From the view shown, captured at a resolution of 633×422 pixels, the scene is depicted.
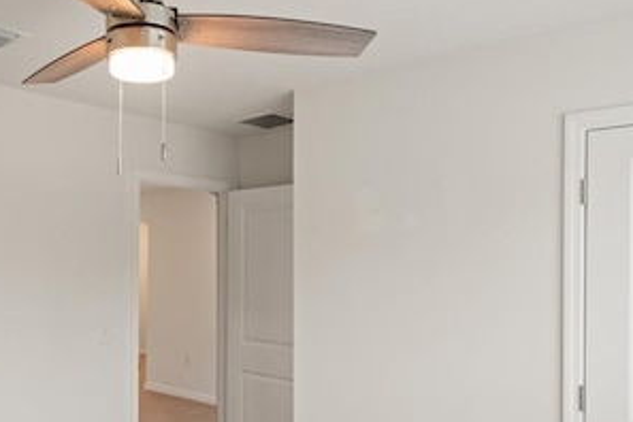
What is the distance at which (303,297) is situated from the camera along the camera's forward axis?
3236mm

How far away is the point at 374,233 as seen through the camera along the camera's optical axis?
3024 millimetres

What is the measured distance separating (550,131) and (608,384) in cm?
95

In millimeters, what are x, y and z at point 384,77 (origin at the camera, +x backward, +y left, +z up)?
(-3044, -283, 590)

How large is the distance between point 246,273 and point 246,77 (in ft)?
5.03

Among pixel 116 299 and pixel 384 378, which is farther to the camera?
pixel 116 299

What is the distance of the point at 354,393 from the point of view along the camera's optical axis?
9.91 ft

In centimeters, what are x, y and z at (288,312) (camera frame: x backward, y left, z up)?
(-396, 19, -64)

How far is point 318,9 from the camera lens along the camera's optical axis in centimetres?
231

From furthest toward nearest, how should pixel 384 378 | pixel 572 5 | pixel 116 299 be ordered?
pixel 116 299
pixel 384 378
pixel 572 5

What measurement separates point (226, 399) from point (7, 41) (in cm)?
275

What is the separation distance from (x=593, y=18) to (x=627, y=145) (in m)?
0.48

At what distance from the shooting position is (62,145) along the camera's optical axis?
3333 millimetres

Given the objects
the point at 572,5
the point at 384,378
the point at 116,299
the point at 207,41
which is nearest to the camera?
the point at 207,41

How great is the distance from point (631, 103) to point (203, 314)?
17.2 feet

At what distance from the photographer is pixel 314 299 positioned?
3.19 meters

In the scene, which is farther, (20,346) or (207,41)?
(20,346)

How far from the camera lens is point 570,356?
2.50m

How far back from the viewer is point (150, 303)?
743 cm

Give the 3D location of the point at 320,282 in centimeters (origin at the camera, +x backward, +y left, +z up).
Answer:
(-318, -1, -36)

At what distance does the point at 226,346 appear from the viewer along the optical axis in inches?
168

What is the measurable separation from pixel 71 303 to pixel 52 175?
0.71 m

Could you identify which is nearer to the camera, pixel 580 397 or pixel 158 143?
pixel 580 397
